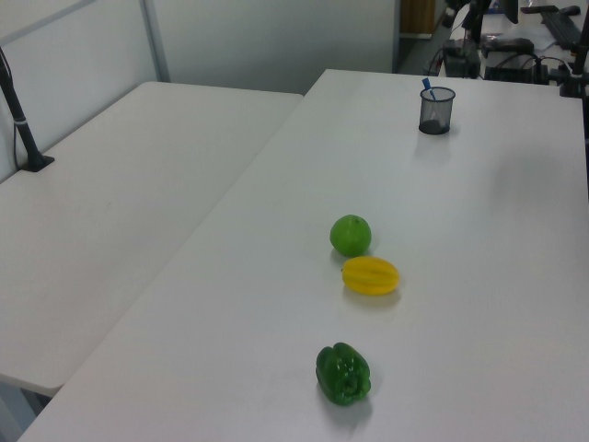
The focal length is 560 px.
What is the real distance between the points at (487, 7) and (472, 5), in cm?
3.5
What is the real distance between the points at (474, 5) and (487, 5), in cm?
2.8
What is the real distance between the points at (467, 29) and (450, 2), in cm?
12.6
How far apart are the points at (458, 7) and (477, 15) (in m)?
0.098
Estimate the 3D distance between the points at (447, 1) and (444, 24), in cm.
5.1
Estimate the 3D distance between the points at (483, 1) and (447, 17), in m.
0.096
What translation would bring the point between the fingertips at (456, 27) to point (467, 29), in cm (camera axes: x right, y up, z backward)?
3.3, 0.6, -2.9
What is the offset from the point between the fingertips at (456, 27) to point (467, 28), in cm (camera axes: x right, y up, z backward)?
3.4, 0.7, -2.7
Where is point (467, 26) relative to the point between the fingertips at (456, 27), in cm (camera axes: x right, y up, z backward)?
3.4, 1.1, -2.6
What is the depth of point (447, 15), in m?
1.157
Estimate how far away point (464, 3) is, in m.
1.144
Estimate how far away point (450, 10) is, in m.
1.151
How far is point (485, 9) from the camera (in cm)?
122.1
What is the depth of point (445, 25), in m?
1.171
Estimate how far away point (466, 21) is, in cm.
123.5
